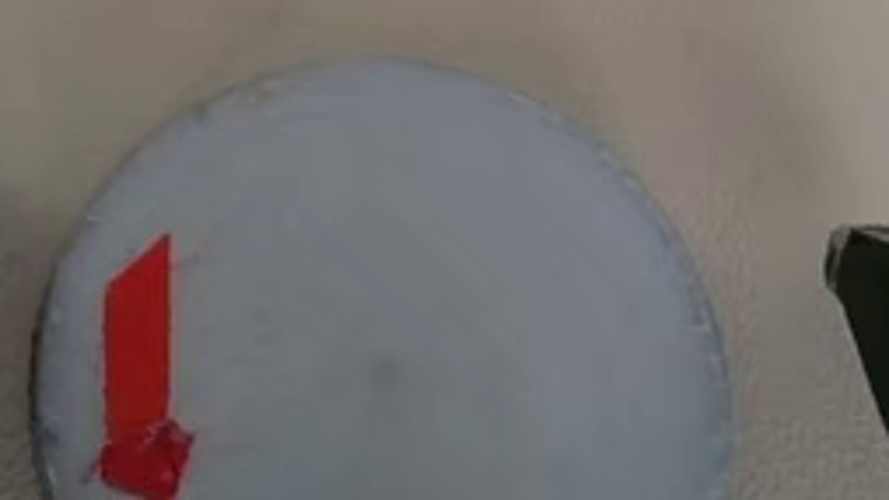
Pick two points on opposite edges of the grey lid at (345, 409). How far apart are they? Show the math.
Physical size ≈ 4.8 cm
Edges: (33, 409), (729, 409)
Size in the image = 729 − 33 = 696 px
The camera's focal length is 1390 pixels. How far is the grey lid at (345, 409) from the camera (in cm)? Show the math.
Depth = focal length × physical size ÷ size in the image = 1390 × 4.8 ÷ 696 = 9.6 cm
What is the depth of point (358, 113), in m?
0.091
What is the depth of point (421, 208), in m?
0.090
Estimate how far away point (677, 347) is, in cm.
9.6
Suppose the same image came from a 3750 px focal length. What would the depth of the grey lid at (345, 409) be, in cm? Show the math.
Depth = focal length × physical size ÷ size in the image = 3750 × 4.8 ÷ 696 = 25.9 cm
